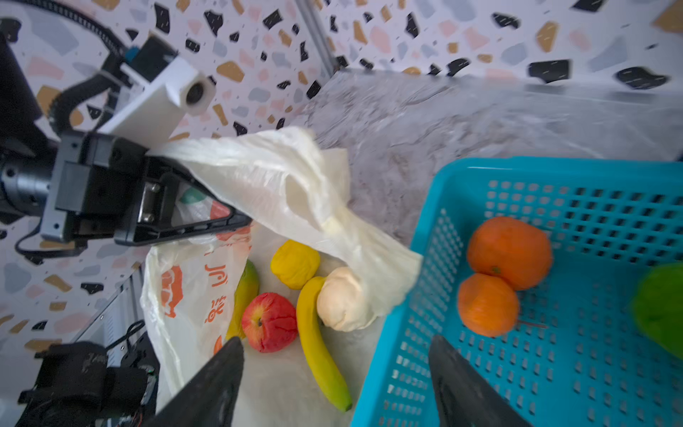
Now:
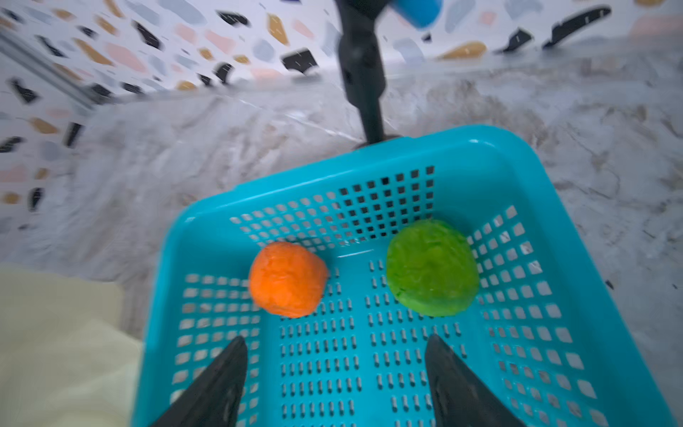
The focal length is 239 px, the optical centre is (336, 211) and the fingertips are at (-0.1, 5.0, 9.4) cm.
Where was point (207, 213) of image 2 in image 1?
[478, 169]
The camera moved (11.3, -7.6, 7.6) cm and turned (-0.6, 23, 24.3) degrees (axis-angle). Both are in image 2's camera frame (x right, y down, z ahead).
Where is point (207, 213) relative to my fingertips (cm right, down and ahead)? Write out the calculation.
Match in image 1: (478, 169)
Lens distortion: small
With the camera's turn undone = (478, 169) rotated by (0.6, -23, -24.3) degrees = (345, 142)
Parallax in x = 345 − 207 = 138 px
Pixels from centre = 345 − 336 = 9 px
Depth = (focal length × move right − pixels from centre × move ahead) ÷ parallax = (239 × 11.3 − 9 × 7.6) ÷ 138 = (2700.7 − 68.4) ÷ 138 = 2632.3 ÷ 138 = 19.1 cm
Right of the camera = (x − centre x) × depth ÷ focal length = (207 − 336) × 19.1 ÷ 239 = -10.3 cm
Down from the camera = (y − centre y) × depth ÷ focal length = (213 − 211) × 19.1 ÷ 239 = 0.2 cm
Offset = (right, down, depth) − fingertips = (-10.3, 0.2, 19.1) − (-0.1, 5.0, 9.4) = (-10.2, -4.8, 9.7) cm
Would the fingertips close on that exact spot? no
